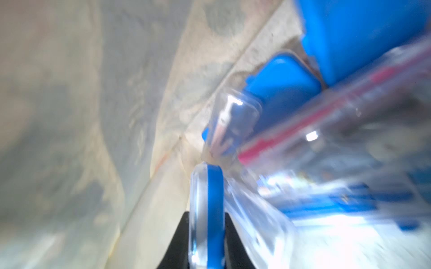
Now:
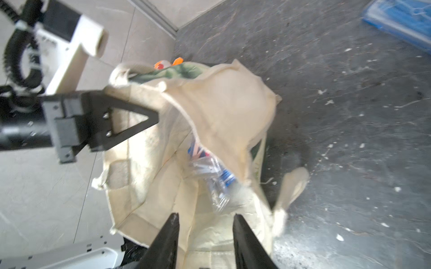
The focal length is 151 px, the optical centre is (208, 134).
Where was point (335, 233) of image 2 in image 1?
out of view
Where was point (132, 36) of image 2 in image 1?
out of view
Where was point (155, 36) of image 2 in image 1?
out of view
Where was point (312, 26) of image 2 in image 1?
out of view
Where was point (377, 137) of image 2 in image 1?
out of view
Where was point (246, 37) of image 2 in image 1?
out of view
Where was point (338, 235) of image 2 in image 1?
out of view
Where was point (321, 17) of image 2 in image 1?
out of view
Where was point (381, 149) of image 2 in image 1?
out of view
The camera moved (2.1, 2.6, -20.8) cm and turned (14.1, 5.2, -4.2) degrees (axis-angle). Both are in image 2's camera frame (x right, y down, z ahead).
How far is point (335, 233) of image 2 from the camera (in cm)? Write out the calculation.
Match in image 1: out of view, so can't triangulate
Depth ≈ 23.2 cm
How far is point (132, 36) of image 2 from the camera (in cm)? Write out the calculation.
Match in image 1: out of view, so can't triangulate
Depth ≈ 63.9 cm
